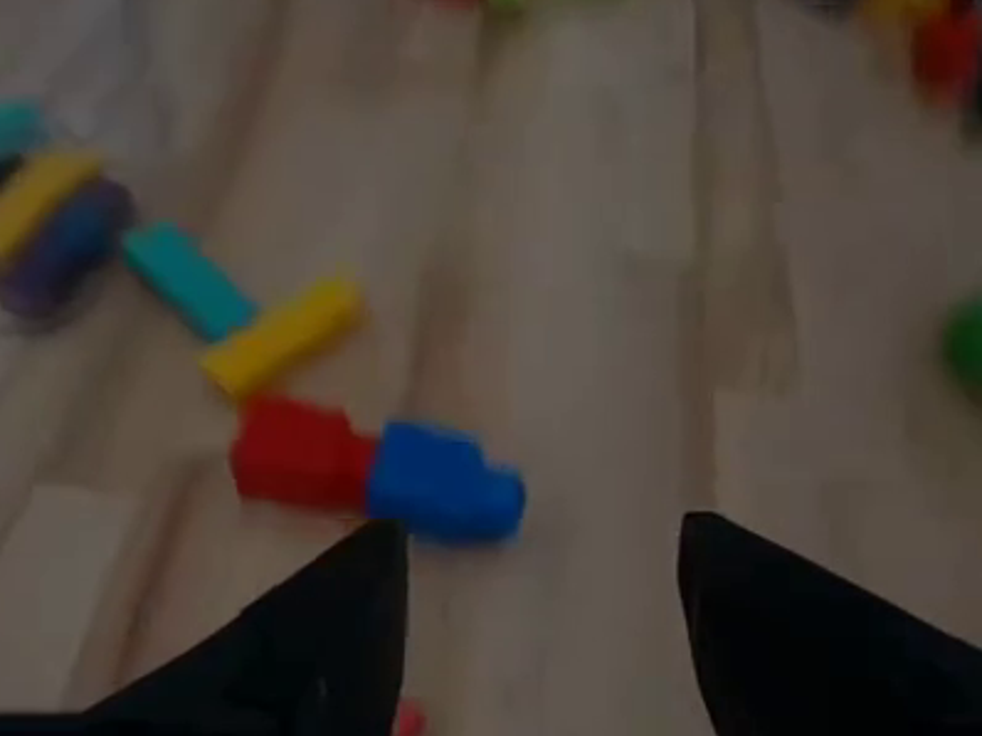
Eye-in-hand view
Question: Does a band rising from the image's bottom edge touch the red block at pixel (302, 450) before it touches the cyan block at pixel (169, 263)?
Answer: yes

Question: Should a stitched panorama frame go on the right or left edge to reveal more space on the side of the gripper opposite the cyan block at pixel (169, 263)?
Answer: right

Question: Going by the picture, should the red block at pixel (302, 450) be shifted left or right to make it less off-centre?
Answer: right

Question: If the camera had to dodge the red block at pixel (302, 450), which way should it dodge, right or left?
Answer: right

